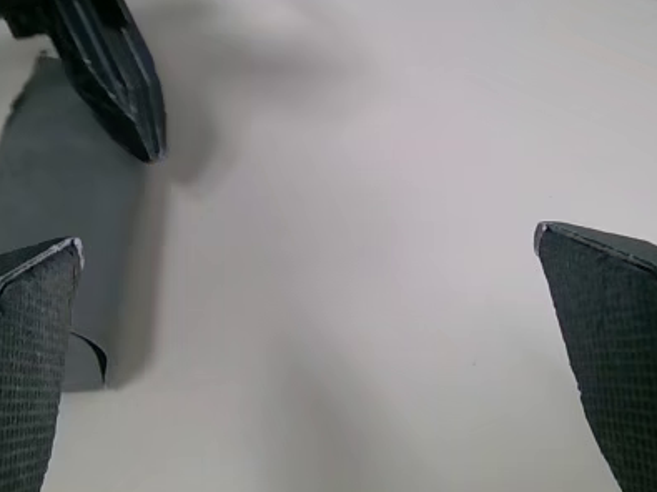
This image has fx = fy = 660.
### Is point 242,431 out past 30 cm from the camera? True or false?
false

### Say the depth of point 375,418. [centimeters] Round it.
Close to 21 cm.

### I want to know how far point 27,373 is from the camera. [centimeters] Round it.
7 cm or so.

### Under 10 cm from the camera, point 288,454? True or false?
false

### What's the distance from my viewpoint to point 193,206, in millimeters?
Its depth is about 273 mm.

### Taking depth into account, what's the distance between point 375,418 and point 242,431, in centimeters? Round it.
The distance is about 4 cm.

